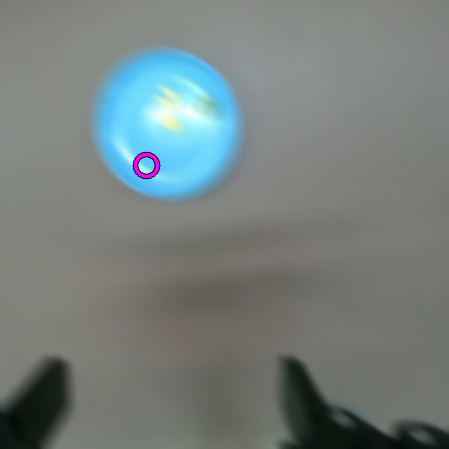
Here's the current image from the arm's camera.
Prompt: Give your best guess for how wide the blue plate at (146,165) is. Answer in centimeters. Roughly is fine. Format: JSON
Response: {"answer_cm": 20}

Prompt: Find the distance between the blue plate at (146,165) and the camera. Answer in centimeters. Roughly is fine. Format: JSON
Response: {"answer_cm": 53}

